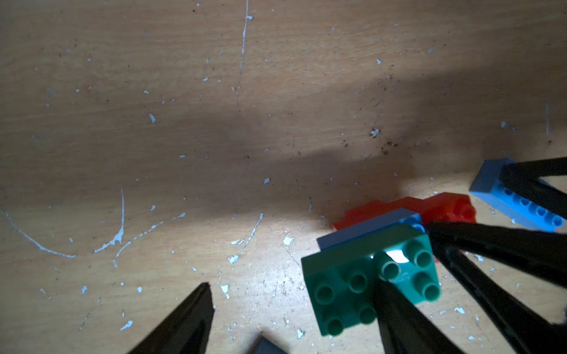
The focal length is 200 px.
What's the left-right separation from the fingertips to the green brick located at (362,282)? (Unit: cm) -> right: 3.1 cm
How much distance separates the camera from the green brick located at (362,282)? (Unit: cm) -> around 8.4 cm
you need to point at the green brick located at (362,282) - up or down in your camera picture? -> up
